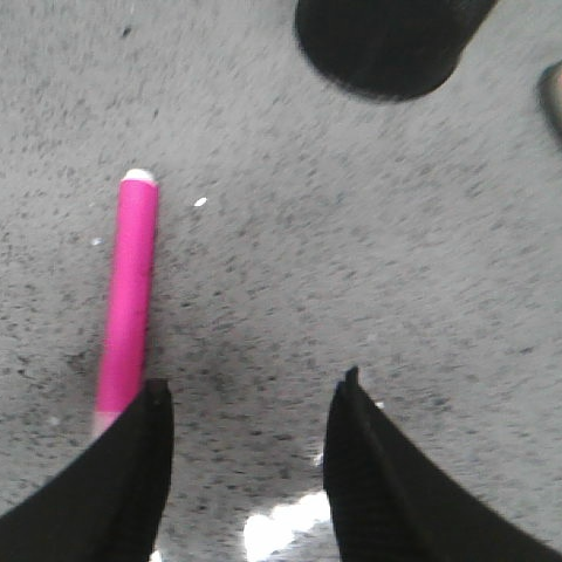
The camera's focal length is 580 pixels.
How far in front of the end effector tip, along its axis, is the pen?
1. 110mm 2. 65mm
1

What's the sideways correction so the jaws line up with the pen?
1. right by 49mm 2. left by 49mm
2

